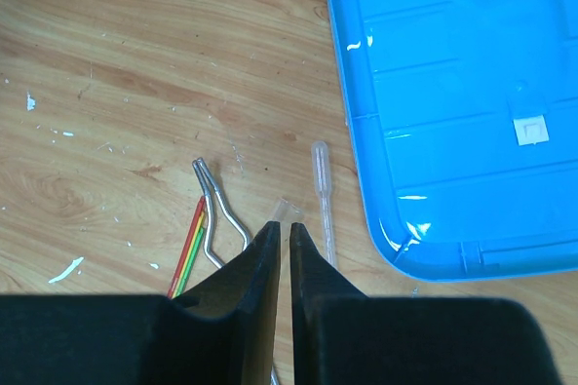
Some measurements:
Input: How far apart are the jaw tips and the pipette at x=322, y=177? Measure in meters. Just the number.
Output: 0.130
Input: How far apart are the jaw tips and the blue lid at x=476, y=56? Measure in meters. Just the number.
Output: 0.203
